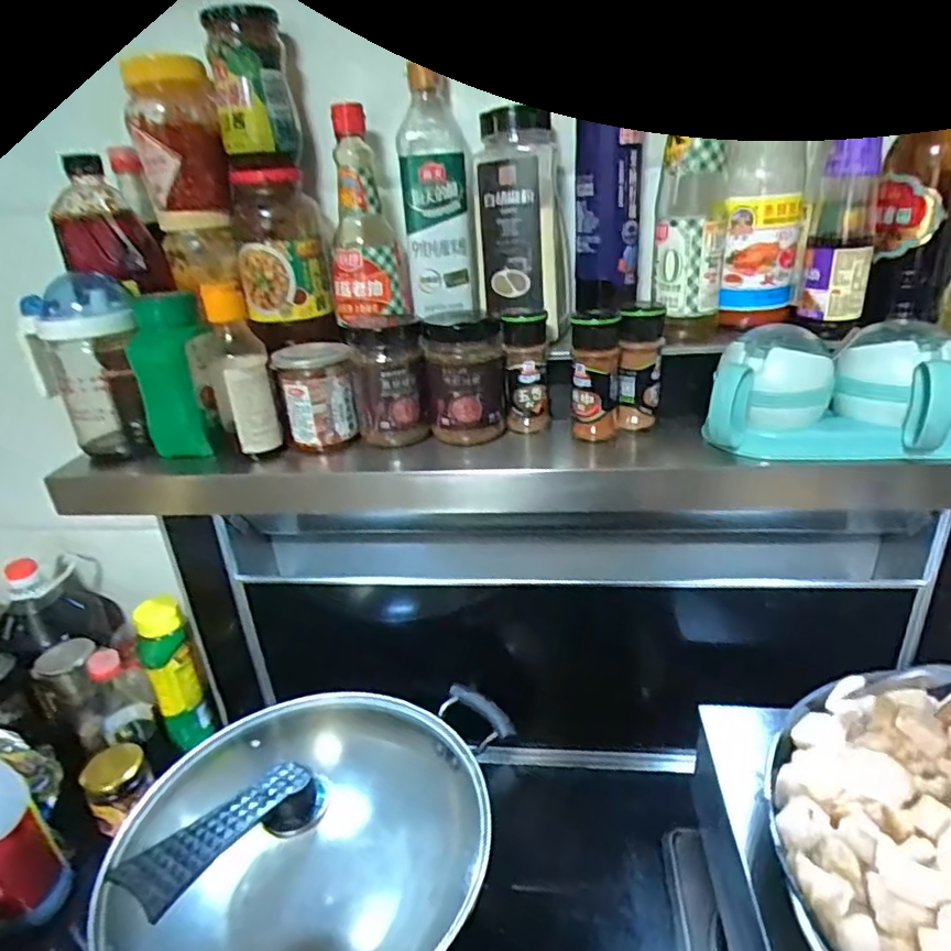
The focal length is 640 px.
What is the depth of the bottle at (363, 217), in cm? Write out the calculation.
Opposite edges: (346, 102), (374, 320)
Actual span ≈ 20.5 cm
Apparent span = √((374 - 346)² + (320 - 102)²) = 220 px
Distance from the camera = focal length · actual span / apparent span = 640 · 20.5 / 220 = 59.6 cm
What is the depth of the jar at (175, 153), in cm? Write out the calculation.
Opposite edges: (159, 53), (192, 229)
Actual span ≈ 16.3 cm
Apparent span = √((192 - 159)² + (229 - 53)²) = 179 px
Distance from the camera = focal length · actual span / apparent span = 640 · 16.3 / 179 = 58.3 cm
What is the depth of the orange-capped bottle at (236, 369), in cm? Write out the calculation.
Opposite edges: (220, 282), (256, 457)
Actual span ≈ 15.1 cm
Apparent span = √((256 - 220)² + (457 - 282)²) = 179 px
Distance from the camera = focal length · actual span / apparent span = 640 · 15.1 / 179 = 54.0 cm
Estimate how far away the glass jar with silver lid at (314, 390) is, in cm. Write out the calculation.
Opposite edges: (314, 342), (314, 452)
Actual span ≈ 9.7 cm
Apparent span = 452 - 342 = 110 px
Distance from the camera = focal length · actual span / apparent span = 640 · 9.7 / 110 = 56.4 cm
